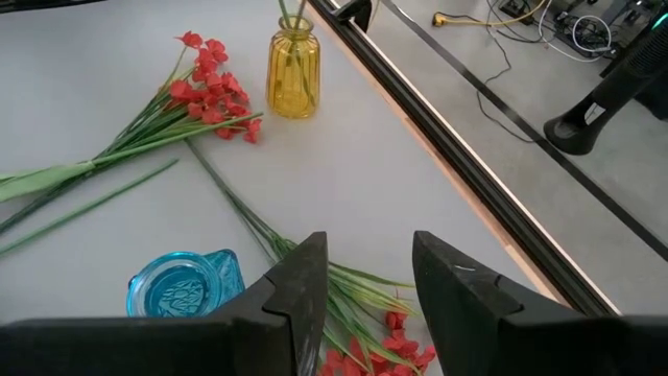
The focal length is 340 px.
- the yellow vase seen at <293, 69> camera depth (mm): 379
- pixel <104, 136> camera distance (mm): 371
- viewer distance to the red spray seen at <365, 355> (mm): 267
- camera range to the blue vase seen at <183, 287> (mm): 181
